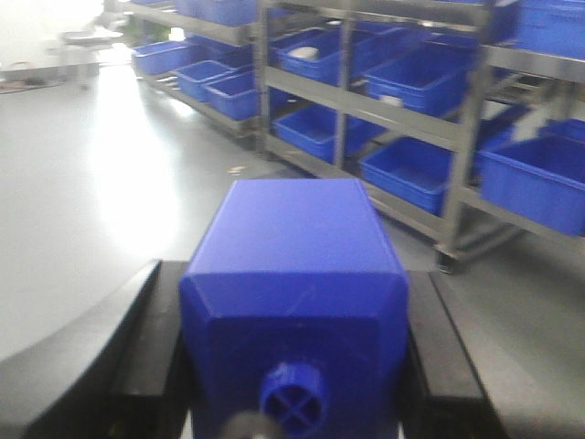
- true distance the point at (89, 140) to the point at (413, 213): 2.33 m
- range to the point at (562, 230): 1.33 m
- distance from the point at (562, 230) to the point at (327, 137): 1.40 m
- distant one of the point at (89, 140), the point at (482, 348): the point at (89, 140)
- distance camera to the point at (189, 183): 2.59 m
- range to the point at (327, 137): 2.54 m
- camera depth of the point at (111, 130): 3.36 m
